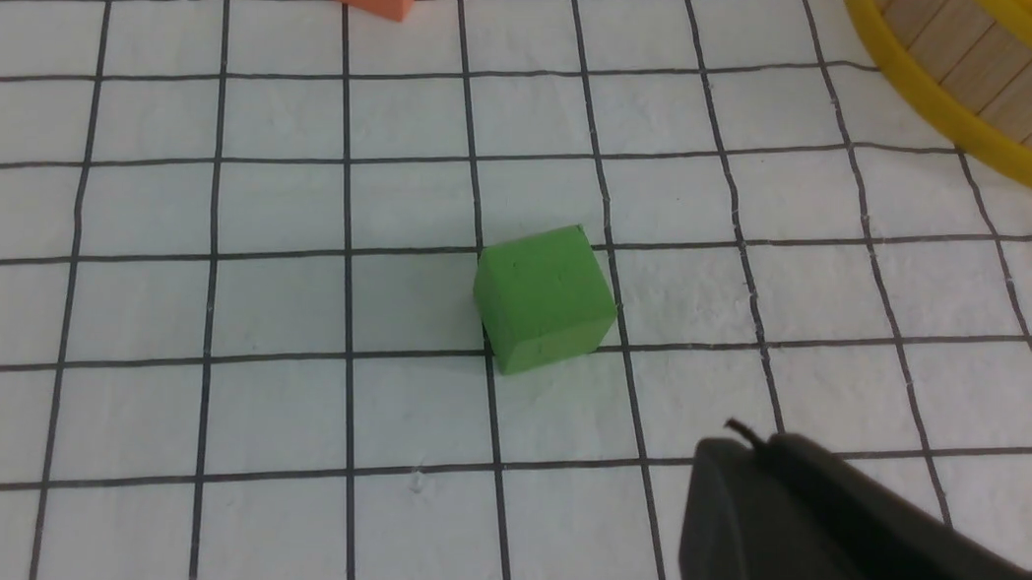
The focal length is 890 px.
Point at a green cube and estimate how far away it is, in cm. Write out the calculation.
Location: (544, 296)
Edges: (480, 316), (606, 280)
Size in the image = sqrt((606 - 480)**2 + (316 - 280)**2) = 131 px
Actual size ~ 4.4 cm
Distance from the camera = focal length * actual size / size in the image = 890 * 4.4 / 131 = 29.9 cm
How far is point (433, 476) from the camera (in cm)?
29.4
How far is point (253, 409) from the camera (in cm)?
30.0
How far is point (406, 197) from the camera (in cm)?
33.9
